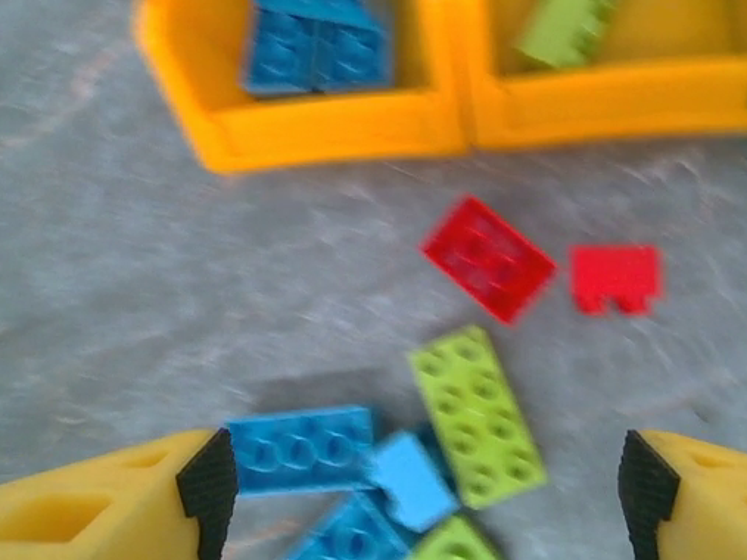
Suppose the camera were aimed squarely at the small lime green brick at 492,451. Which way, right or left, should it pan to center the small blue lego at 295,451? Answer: left
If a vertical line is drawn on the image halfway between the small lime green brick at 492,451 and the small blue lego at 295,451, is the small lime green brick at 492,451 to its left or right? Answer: right
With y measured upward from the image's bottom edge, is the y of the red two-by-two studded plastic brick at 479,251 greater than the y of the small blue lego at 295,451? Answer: yes
